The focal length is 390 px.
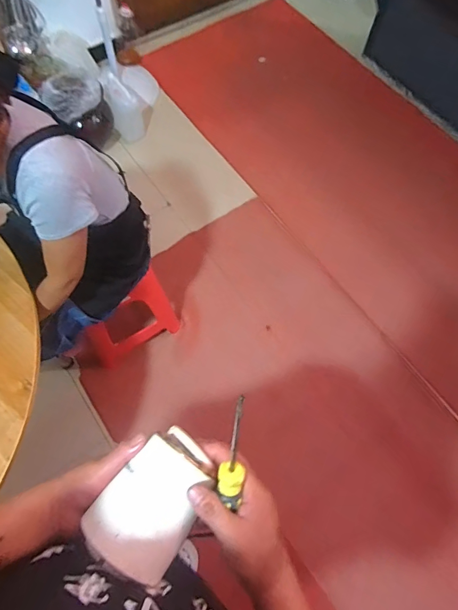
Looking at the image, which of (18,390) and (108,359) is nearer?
(18,390)

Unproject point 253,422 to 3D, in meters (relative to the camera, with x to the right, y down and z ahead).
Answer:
(0.104, 0.506, 1.660)

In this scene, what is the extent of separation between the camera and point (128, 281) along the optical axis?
1137 millimetres

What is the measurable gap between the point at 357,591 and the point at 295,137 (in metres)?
2.39

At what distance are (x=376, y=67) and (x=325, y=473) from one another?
2.32 metres

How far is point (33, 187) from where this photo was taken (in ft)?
2.29

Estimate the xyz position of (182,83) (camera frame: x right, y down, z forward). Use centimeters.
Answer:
(-27.6, -132.7, 230.4)

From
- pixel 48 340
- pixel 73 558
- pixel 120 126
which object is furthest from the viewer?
pixel 120 126

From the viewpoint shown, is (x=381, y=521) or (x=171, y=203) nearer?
(x=381, y=521)

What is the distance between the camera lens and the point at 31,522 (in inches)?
15.97

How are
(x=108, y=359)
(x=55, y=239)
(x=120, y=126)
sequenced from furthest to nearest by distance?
(x=120, y=126)
(x=108, y=359)
(x=55, y=239)

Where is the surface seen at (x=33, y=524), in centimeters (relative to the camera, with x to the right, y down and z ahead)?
(-20.6, 23.1, 40.6)

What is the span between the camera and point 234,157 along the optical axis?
2.55 metres

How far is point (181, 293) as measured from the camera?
1.72m

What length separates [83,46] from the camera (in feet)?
6.55

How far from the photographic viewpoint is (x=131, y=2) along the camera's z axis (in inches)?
87.34

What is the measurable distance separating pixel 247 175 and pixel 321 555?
2227 millimetres

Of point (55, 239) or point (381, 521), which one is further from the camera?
point (381, 521)

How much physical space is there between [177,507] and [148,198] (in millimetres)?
1627

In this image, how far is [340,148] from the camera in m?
2.46

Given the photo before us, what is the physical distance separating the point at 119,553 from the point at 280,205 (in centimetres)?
251.7

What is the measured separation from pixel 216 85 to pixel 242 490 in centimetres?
243.9

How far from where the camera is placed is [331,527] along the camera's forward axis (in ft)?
5.27
